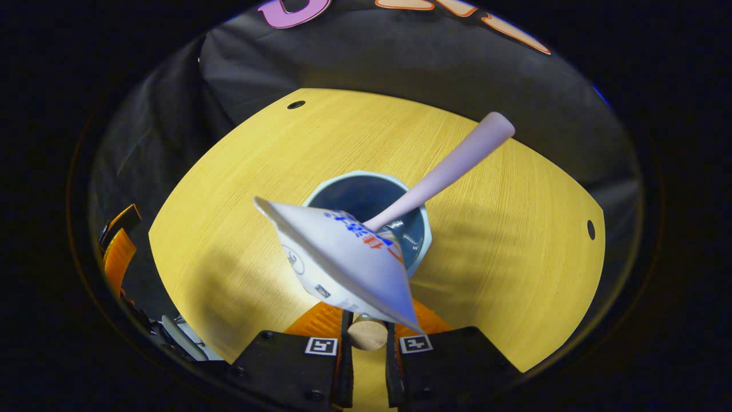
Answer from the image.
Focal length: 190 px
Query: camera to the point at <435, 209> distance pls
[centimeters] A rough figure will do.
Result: 24
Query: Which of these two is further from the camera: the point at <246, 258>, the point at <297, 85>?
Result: point at <297, 85>
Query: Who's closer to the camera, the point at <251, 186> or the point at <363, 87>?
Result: point at <251, 186>
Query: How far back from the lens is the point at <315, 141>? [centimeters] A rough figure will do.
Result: 32
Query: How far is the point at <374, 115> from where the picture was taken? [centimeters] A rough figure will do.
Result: 36
